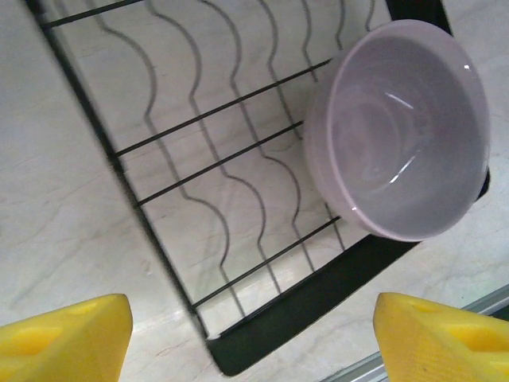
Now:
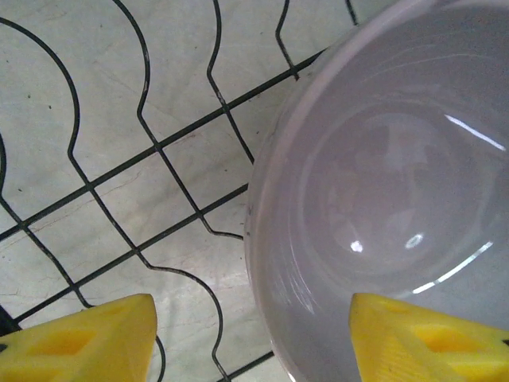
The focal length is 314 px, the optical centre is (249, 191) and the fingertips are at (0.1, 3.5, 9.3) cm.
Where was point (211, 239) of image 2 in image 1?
[263, 162]
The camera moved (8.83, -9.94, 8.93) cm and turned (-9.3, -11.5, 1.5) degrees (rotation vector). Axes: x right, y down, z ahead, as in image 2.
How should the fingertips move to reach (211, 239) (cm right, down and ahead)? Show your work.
Same point in image 1: (263, 162)
Lens distortion: small
Without the rotation = (263, 162) rotated by (9.3, 11.5, -1.5) degrees = (328, 106)
Parallax in y = 106 - 239 = -133 px
Pixels from centre = 106 - 191 = -85 px
Depth = (focal length × move down - pixels from centre × move ahead) / parallax = (314 × (-9.94) - (-85) × 8.93) / (-133) = (-3121.16 - (-759.05)) / (-133) = -2362.11 / (-133) = 17.8 cm
Right of the camera = (x - centre x) × depth / focal length = (211 - 249) × 17.8 / 314 = -2.2 cm
Down from the camera = (y - centre y) × depth / focal length = (239 - 191) × 17.8 / 314 = 2.7 cm
Offset = (right, down, depth) - fingertips = (-2.2, 2.7, 17.8) - (0.1, 3.5, 9.3) = (-2.3, -0.8, 8.5) cm
Between the fingers? no
